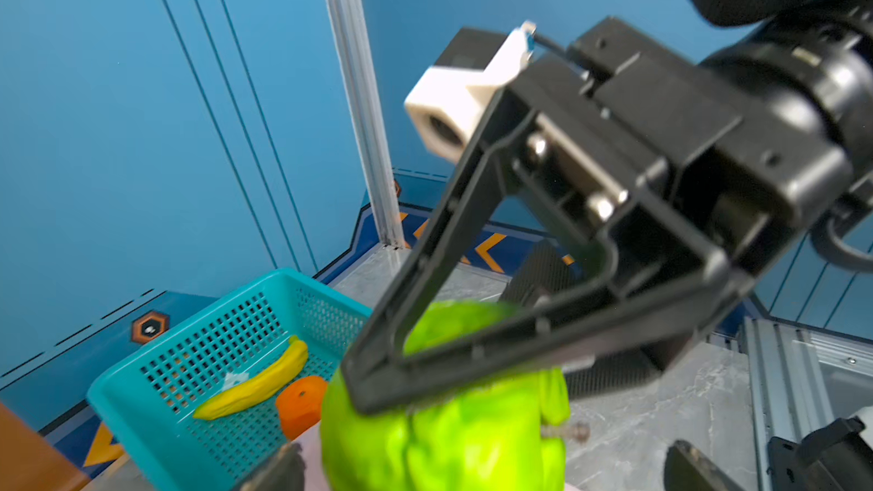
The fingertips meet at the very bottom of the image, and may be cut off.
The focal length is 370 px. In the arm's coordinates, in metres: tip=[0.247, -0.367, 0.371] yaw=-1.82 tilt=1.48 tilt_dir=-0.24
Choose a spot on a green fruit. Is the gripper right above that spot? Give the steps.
Green fruit: at (448, 475)
Going straight down, the gripper lands at: (482, 466)
Offset right in the picture ≈ -0.007 m
Offset up in the picture ≈ -0.010 m
Picture right, in the arm's axes = (cos(yaw), sin(yaw)) = (cos(-1.82), sin(-1.82)) = (-0.247, -0.969)
Picture up, in the arm's axes = (-sin(yaw), cos(yaw)) = (0.969, -0.247)
Move = offset right · picture right + offset up · picture up = -0.007 · (-0.247, -0.969) + (-0.010) · (0.969, -0.247) = (-0.008, 0.009) m
Goal = tip + move = (0.247, -0.367) + (-0.008, 0.009) = (0.239, -0.358) m
Distance to move = √((-0.008)² + 0.009²) = 0.012 m
Lined up (within 0.02 m)? 0.012 < 0.02, so yes
